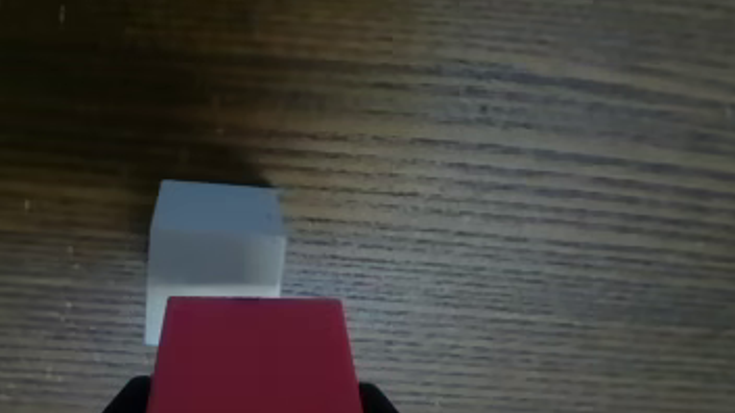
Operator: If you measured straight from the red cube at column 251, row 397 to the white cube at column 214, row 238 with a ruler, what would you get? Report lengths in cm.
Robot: ~5.0 cm
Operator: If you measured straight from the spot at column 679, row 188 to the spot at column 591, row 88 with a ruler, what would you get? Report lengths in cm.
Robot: ~3.4 cm
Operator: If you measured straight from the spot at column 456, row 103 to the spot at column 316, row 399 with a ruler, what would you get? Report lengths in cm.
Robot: ~8.7 cm
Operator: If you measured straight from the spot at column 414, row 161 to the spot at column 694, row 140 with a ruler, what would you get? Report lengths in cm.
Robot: ~6.4 cm
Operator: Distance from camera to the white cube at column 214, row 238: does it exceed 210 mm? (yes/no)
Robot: no
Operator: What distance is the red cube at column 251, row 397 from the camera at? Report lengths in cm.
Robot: The camera is 8.1 cm from the red cube at column 251, row 397.
